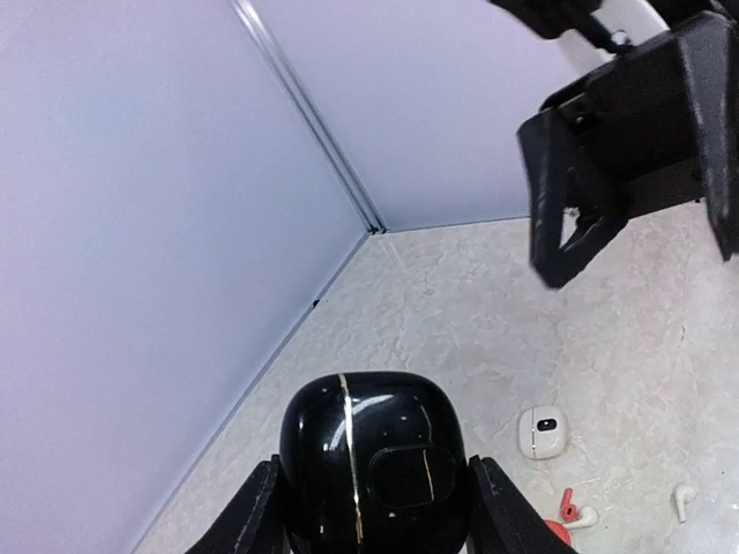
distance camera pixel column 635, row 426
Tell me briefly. The estimated depth of pixel column 635, row 426 from the camera is 30.6 centimetres.
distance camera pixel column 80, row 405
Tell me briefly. The estimated depth of pixel column 80, row 405 from the camera is 46.9 centimetres.
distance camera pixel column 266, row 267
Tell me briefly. The estimated depth of pixel column 266, row 267 from the camera is 73.5 centimetres.
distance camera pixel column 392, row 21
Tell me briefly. The estimated depth of pixel column 392, row 21 from the camera is 59.2 centimetres.
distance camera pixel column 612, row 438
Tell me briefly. The estimated depth of pixel column 612, row 438 from the camera is 31.2 centimetres.
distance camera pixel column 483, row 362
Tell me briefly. The estimated depth of pixel column 483, row 362 from the camera is 46.6 centimetres.
